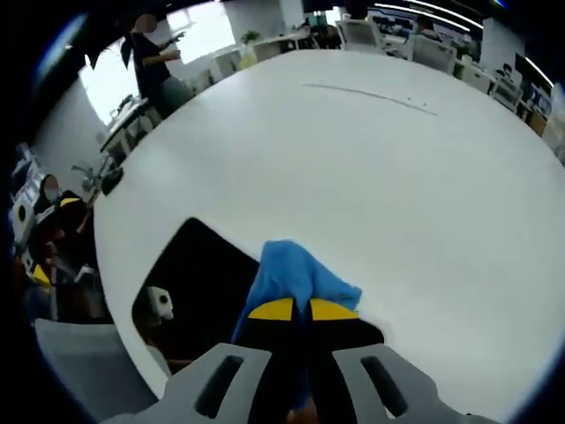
The real-world distance between the spot at 406,264 and the spot at 266,195 is approximately 151 mm.
Straight-line distance, the spot at 412,106 to the spot at 405,77: 245 mm.
Seen from the camera, the spot at 433,228 lies at a depth of 139 mm.
Comparing the spot at 266,195 and the spot at 412,106, the smaller distance from the camera belongs to the spot at 266,195.
Of the spot at 406,264 and the spot at 298,65, the one in front from the camera's view is the spot at 406,264.
